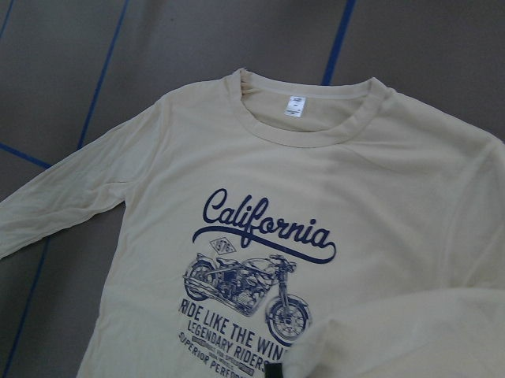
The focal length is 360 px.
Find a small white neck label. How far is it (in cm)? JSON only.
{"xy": [297, 102], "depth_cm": 43.3}
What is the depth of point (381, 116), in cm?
38.3
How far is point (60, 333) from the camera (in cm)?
55.7
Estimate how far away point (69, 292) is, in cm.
56.3
